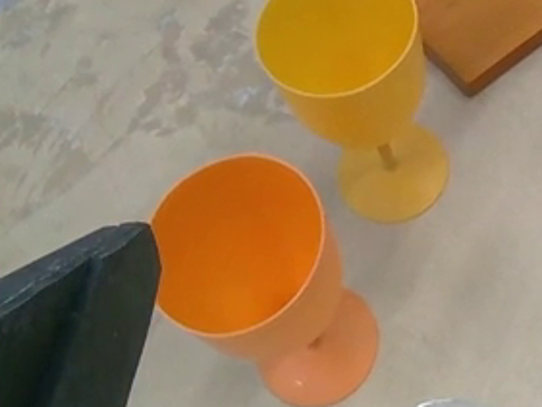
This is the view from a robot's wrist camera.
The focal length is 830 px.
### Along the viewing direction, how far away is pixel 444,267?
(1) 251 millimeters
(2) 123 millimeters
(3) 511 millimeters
3

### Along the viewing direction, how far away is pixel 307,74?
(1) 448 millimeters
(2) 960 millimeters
1

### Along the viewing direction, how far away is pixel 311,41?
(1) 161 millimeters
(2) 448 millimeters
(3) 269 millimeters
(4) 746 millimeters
2

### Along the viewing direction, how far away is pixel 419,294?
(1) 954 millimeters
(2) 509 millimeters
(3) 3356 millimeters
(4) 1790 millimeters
2

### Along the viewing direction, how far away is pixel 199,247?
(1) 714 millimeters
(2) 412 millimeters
2

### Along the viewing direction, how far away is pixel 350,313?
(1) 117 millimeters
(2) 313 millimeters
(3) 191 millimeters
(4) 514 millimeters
4

